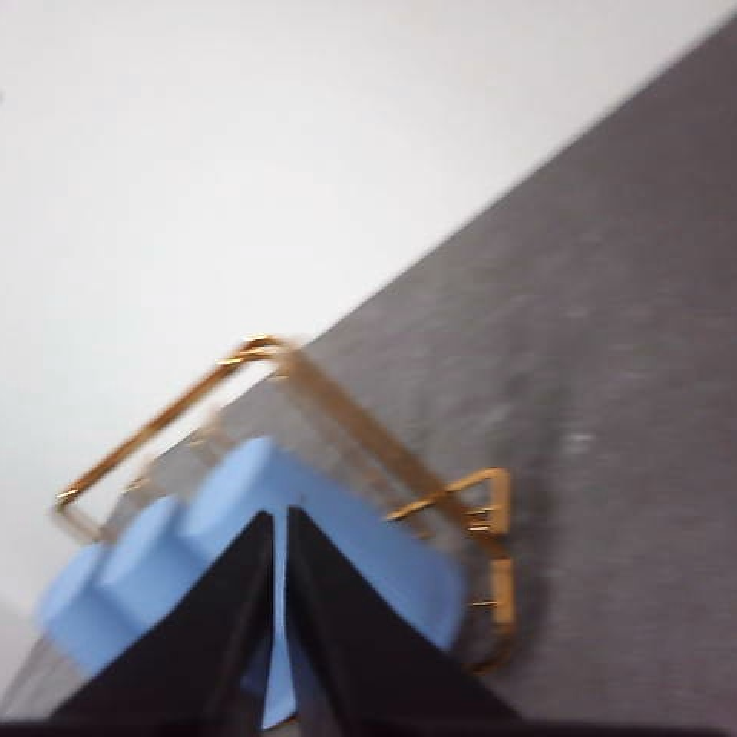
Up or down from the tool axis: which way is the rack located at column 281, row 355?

down

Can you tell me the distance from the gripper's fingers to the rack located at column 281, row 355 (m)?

0.21 metres

